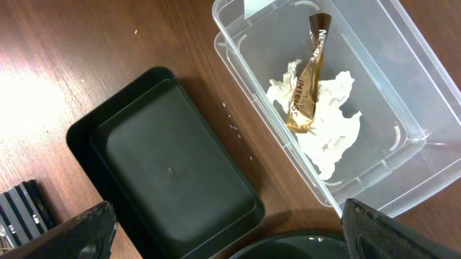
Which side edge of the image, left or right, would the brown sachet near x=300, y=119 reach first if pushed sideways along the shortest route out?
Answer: right
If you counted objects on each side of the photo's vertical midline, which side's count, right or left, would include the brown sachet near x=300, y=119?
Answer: right
